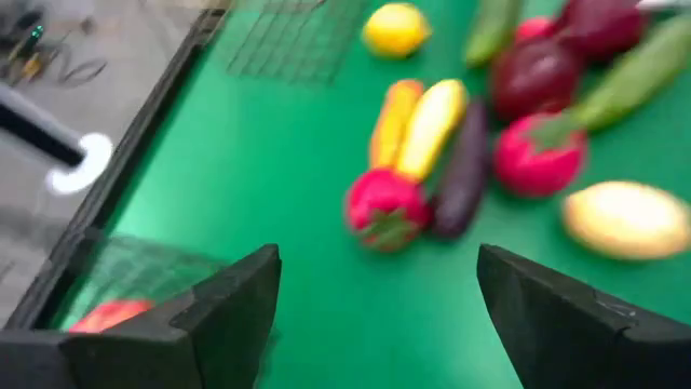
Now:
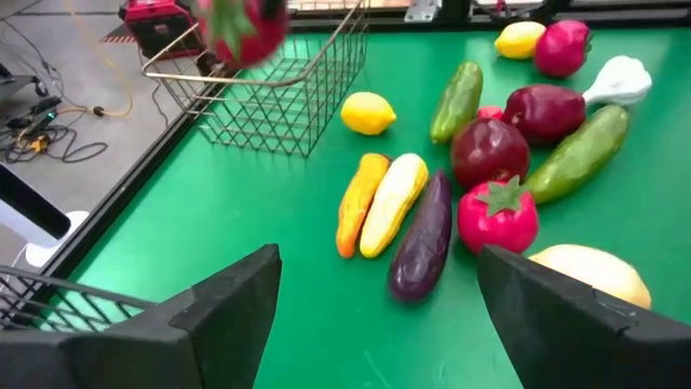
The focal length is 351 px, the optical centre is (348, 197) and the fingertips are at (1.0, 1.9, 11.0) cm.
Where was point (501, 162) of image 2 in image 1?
[547, 91]
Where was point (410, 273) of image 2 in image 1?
[446, 213]
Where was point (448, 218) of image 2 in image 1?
[488, 153]
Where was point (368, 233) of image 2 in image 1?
[403, 170]
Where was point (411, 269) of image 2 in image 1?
[447, 208]
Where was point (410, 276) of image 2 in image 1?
[446, 216]
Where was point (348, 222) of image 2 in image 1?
[381, 157]
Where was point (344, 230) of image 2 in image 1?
[378, 166]
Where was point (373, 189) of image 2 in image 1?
[407, 121]
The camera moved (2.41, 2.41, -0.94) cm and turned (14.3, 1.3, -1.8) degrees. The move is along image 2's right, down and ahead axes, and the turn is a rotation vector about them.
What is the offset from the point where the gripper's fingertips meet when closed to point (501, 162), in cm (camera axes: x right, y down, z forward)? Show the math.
Same point in image 1: (547, 91)
Lens distortion: small
With the camera's turn undone = (547, 91) rotated by (-14.3, -1.3, 1.8) degrees = (531, 188)
Disparity in x = 531 − 501 = 30 px
Pixels from centre = 531 − 348 = 183 px
Depth = (focal length × move right − pixels from centre × move ahead) ÷ disparity = (351 × 2.41 − 183 × (-0.94)) ÷ 30 = (845.91 − (-172.02)) ÷ 30 = 1017.93 ÷ 30 = 33.9 cm
Right of the camera = (x − centre x) × depth ÷ focal length = (501 − 348) × 33.9 ÷ 351 = 14.8 cm
Down from the camera = (y − centre y) × depth ÷ focal length = (162 − 197) × 33.9 ÷ 351 = -3.4 cm
From the fingertips = (right, down, depth) − fingertips = (14.8, -3.4, 33.9) − (1.0, 1.9, 11.0) = (13.8, -5.3, 22.9) cm
Between the fingers? no
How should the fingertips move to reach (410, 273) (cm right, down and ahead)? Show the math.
Same point in image 1: (446, 213)
Lens distortion: small
With the camera's turn undone = (446, 213) rotated by (-14.3, -1.3, 1.8) degrees = (440, 306)
Disparity in y = 306 − 273 = 33 px
Pixels from centre = 306 − 197 = 109 px
Depth = (focal length × move down − pixels from centre × move ahead) ÷ disparity = (351 × 2.41 − 109 × (-0.94)) ÷ 33 = (845.91 − (-102.46)) ÷ 33 = 948.37 ÷ 33 = 28.7 cm
Right of the camera = (x − centre x) × depth ÷ focal length = (410 − 348) × 28.7 ÷ 351 = 5.1 cm
Down from the camera = (y − centre y) × depth ÷ focal length = (273 − 197) × 28.7 ÷ 351 = 6.2 cm
From the fingertips = (right, down, depth) − fingertips = (5.1, 6.2, 28.7) − (1.0, 1.9, 11.0) = (4.1, 4.3, 17.7) cm
Between the fingers? no
